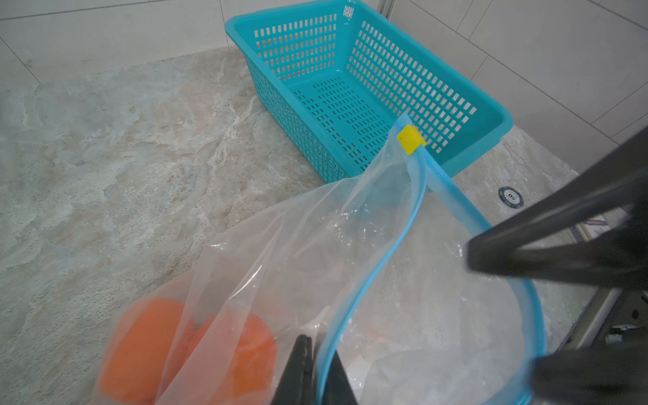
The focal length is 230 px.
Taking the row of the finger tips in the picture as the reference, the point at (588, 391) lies below it.
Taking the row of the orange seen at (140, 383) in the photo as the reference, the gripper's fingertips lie above it.
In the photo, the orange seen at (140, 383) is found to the left of the gripper.
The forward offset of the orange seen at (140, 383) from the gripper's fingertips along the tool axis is 1.7 inches.
